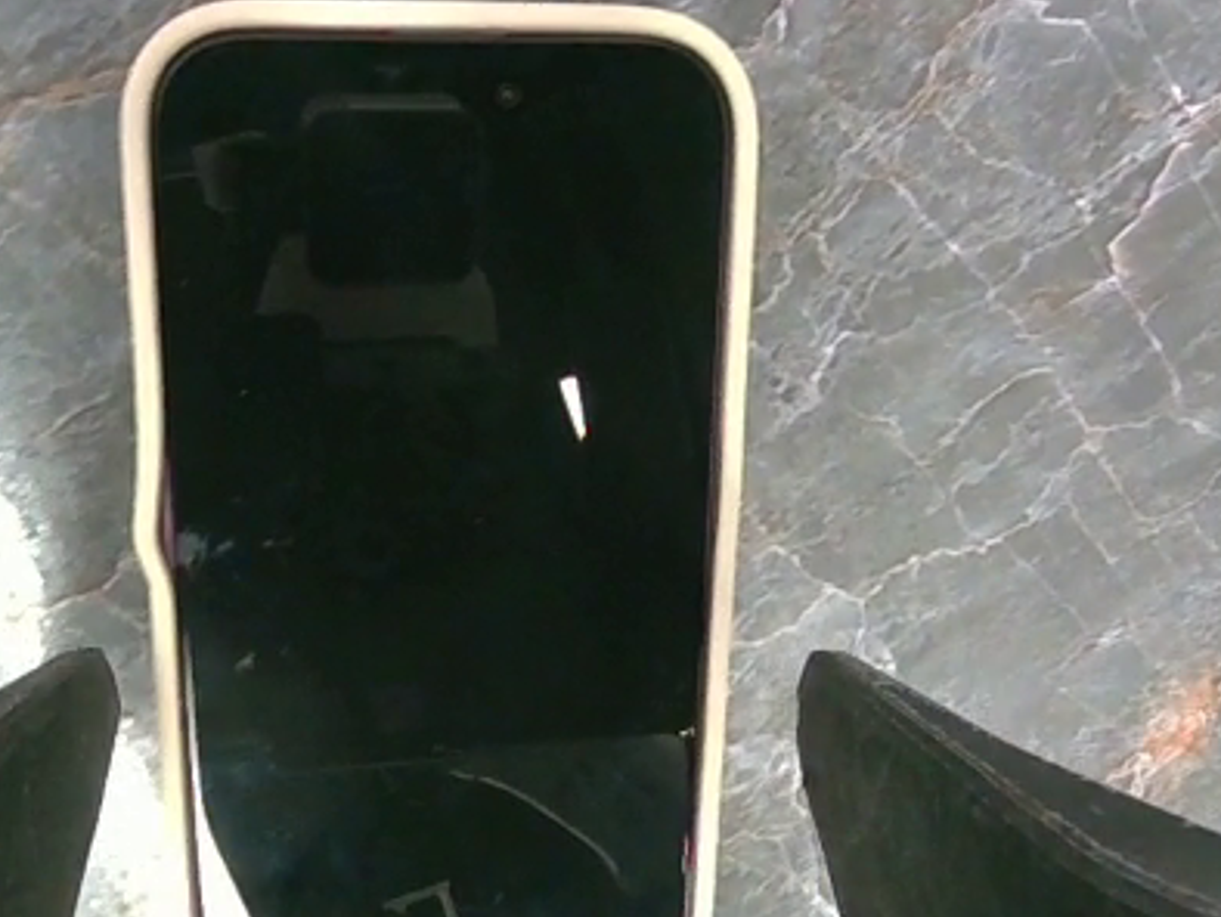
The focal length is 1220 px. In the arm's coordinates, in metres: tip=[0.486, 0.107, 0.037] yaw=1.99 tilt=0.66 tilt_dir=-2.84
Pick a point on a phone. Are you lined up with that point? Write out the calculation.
Phone: pixel (435, 543)
Where the gripper would land if lowered vertically: (445, 649)
Gap right in the image ~ -0.001 m
Gap up in the image ~ 0.015 m
Image right, in the arm's axes = (cos(yaw), sin(yaw)) = (cos(1.99), sin(1.99)) = (-0.407, 0.913)
Image up, in the arm's axes = (-sin(yaw), cos(yaw)) = (-0.913, -0.407)
Move = gap right * image right + gap up * image up = -0.001 * (-0.407, 0.913) + 0.015 * (-0.913, -0.407) = (-0.013, -0.007) m
New position = tip + move = (0.486, 0.107) + (-0.013, -0.007) = (0.473, 0.100) m
Length of the move = sqrt((-0.013)**2 + (-0.007)**2) = 0.015 m
Lined up (within 0.02 m)? 0.015 < 0.02, so yes
